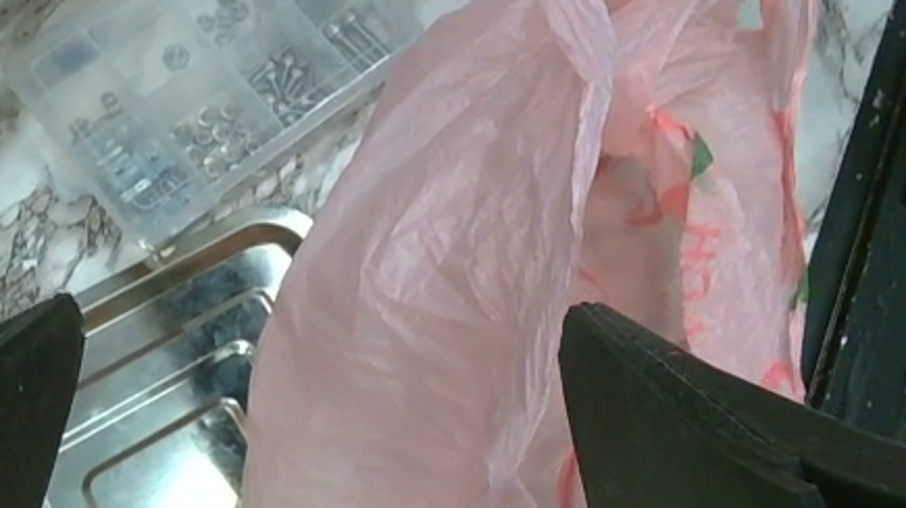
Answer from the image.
The lateral move that lines the hand up with the bag at [584, 138] is 3 inches right.
The fingertips would come level with the bag at [584, 138] after a forward move of 3 inches.
The along-axis distance from the fingertips to the steel tray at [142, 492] works out to 3 inches.
Centering the tool tip on the steel tray calls for a sideways translation of 4 inches left.
